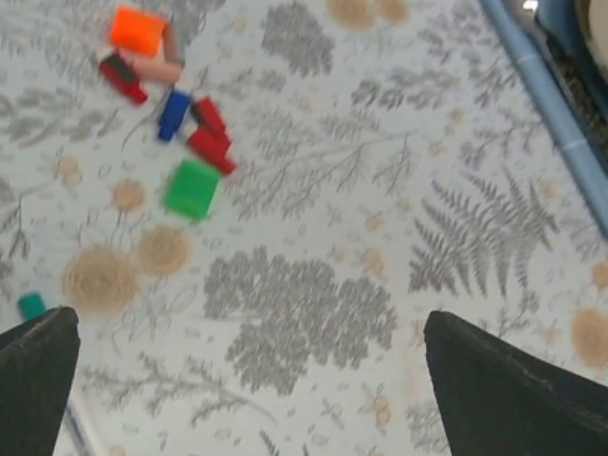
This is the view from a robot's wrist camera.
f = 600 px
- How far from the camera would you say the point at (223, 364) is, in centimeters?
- 33.7 centimeters.
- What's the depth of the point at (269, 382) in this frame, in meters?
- 0.345 meters.
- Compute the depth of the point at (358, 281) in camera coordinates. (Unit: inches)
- 15.5 inches.
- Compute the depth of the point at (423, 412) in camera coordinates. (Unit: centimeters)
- 38.2 centimeters.
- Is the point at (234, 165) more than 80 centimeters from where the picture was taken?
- No.
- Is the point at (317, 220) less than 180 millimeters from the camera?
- No.
